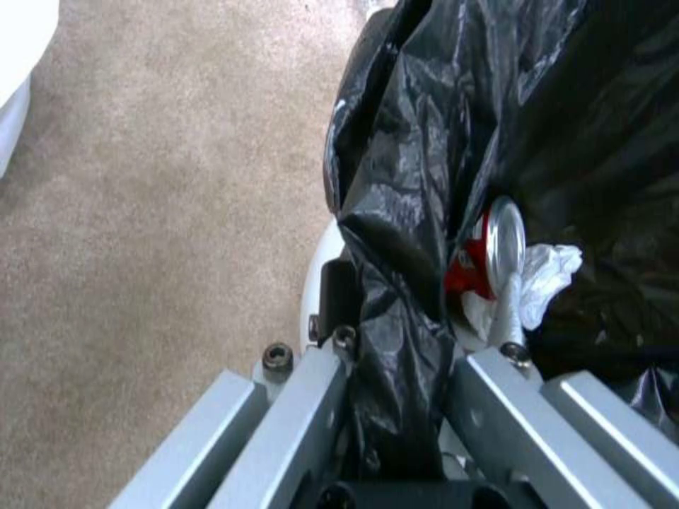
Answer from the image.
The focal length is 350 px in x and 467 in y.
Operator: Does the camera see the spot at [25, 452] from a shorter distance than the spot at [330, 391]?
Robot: No
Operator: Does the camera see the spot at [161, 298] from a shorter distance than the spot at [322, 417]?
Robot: No
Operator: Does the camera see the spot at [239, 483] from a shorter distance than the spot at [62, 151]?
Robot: Yes
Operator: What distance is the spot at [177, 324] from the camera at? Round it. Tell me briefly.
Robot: Maybe 0.41 metres.
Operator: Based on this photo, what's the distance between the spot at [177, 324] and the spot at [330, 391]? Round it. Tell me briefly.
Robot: About 0.38 metres apart.
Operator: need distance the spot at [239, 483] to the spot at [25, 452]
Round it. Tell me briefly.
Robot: Looks like 0.40 metres.
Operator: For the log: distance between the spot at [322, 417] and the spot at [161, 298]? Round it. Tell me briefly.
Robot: Close to 0.39 metres.
